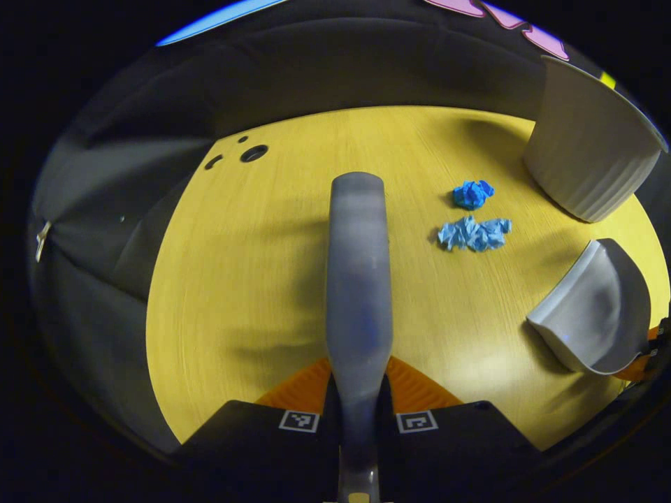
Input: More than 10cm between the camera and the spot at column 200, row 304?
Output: Yes.
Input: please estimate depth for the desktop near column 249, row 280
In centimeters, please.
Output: Approximately 21.7cm.
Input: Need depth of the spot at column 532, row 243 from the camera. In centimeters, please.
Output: Approximately 17.8cm.
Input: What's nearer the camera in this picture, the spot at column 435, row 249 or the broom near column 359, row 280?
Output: The broom near column 359, row 280.
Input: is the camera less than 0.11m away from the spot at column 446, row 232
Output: No.
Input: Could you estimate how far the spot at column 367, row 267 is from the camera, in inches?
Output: Approximately 4.4in.
